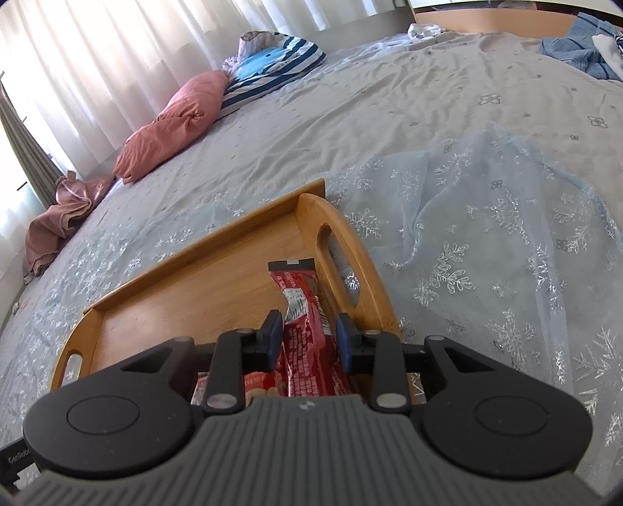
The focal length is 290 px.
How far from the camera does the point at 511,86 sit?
13.08 inches

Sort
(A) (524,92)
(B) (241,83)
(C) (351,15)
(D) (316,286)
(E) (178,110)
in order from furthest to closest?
(C) (351,15), (B) (241,83), (E) (178,110), (A) (524,92), (D) (316,286)

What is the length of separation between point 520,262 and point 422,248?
0.072 metres

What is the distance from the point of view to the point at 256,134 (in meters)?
0.620

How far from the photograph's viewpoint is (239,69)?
1043 millimetres

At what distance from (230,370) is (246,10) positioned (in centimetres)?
160.8

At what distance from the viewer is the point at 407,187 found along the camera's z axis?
25.2 centimetres

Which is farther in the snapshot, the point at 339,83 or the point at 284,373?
the point at 339,83

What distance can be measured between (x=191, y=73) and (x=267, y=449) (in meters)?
1.627

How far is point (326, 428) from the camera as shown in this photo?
4.9 cm

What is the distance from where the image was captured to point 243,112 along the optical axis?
899mm

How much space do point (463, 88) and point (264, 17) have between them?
1245 mm

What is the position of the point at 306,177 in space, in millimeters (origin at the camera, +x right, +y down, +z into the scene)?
(-4, -91, 363)

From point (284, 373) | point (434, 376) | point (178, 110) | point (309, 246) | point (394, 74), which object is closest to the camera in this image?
point (434, 376)

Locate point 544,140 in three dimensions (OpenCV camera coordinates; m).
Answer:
(0.256, -0.118, 0.221)

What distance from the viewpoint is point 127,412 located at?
0.046 m

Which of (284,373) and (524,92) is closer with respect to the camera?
(284,373)

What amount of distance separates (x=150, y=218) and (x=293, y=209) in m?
0.351

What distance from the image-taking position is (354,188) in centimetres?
28.8

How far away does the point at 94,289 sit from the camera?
401mm

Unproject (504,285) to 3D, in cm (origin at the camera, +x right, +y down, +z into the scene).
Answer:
(12.1, 2.3, 15.1)

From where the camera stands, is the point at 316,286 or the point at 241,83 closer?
the point at 316,286

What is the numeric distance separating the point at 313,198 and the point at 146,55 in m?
1.528
